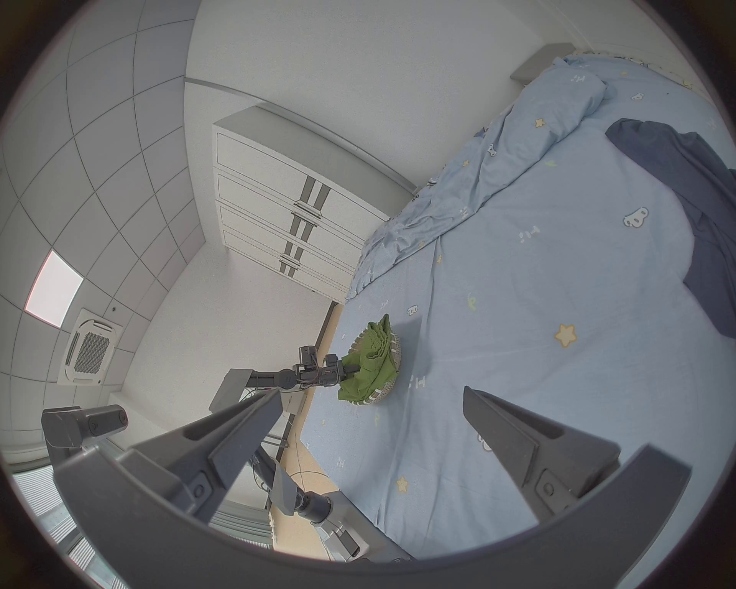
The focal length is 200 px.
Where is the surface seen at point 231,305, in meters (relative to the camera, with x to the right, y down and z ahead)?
(-2.405, 0.178, 3.110)

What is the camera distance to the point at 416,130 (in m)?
1.188

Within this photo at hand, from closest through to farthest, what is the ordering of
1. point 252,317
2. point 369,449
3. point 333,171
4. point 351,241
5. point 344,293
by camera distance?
point 369,449, point 333,171, point 351,241, point 344,293, point 252,317

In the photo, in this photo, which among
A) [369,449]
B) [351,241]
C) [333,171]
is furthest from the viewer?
[351,241]

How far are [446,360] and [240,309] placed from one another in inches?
143.92

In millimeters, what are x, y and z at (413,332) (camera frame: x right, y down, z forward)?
(139, 110, 580)

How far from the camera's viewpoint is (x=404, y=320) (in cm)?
65.7

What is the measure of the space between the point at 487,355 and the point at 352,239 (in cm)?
148.2

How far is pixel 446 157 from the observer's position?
4.234 ft

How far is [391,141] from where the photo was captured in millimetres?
1303

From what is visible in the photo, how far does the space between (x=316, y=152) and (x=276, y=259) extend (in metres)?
1.349

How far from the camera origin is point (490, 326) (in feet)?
1.175

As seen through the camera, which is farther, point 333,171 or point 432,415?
point 333,171

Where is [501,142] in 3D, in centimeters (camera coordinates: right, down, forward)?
(42.6, -48.5, 45.7)

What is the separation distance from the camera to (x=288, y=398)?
287.6 cm

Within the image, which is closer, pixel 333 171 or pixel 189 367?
pixel 333 171

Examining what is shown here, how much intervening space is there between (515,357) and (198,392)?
4018mm

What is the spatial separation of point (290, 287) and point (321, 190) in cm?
267.7

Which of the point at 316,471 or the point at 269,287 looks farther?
the point at 269,287

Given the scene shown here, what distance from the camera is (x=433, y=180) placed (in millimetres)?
940

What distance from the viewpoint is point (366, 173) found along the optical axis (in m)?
1.439

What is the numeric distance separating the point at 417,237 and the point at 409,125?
107.1cm

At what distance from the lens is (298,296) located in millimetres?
3666
